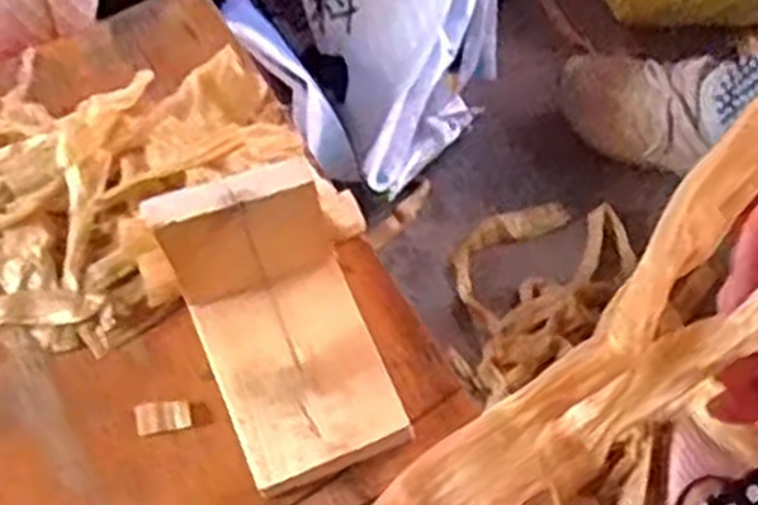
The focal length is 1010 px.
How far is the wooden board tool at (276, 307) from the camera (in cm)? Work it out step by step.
Edges: (222, 179), (343, 469)
Physical span across the view: about 14.4 cm
Span in pixels = sqrt((343 - 222)^2 + (469 - 179)^2) = 314 px
Distance from the camera = focal length * physical span / span in pixels = 1010 * 14.4 / 314 = 46.3 cm
